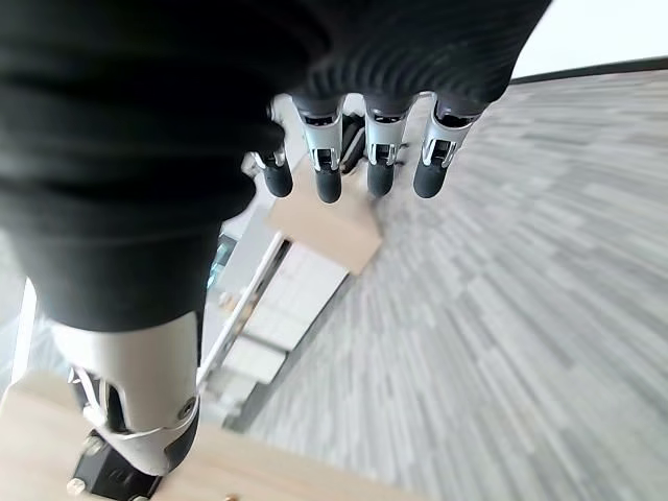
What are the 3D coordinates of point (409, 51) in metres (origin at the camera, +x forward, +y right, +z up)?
(0.071, 0.020, 0.046)

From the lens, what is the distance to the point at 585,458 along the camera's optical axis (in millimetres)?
648

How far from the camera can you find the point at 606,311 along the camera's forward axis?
0.753 meters

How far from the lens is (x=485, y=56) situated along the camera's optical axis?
7.5cm

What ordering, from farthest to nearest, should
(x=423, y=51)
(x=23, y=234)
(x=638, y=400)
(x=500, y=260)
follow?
(x=500, y=260) → (x=638, y=400) → (x=423, y=51) → (x=23, y=234)

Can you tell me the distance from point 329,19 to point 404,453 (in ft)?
4.012

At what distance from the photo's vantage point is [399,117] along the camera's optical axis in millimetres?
136

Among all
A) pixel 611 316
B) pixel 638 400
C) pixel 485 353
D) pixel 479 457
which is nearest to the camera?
pixel 638 400

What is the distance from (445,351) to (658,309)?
1.854 feet

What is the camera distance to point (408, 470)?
1.016 meters

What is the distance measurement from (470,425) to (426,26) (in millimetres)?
1052

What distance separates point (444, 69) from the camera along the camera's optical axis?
0.079 metres

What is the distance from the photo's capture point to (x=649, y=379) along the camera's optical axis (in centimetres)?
62.0

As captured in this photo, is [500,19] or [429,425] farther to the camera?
[429,425]

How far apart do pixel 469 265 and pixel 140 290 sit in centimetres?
131.9

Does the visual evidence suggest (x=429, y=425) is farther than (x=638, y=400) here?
Yes

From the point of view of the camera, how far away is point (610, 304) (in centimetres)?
75.4

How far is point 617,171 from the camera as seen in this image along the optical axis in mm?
898

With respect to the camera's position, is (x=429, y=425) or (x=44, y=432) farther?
(x=429, y=425)

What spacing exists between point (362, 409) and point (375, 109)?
55.38 inches

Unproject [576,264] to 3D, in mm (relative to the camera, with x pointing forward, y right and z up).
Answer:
(873, 689, 6)

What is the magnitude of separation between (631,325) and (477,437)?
447 mm

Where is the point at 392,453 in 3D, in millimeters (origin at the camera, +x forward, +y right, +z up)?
(1102, 254, -622)
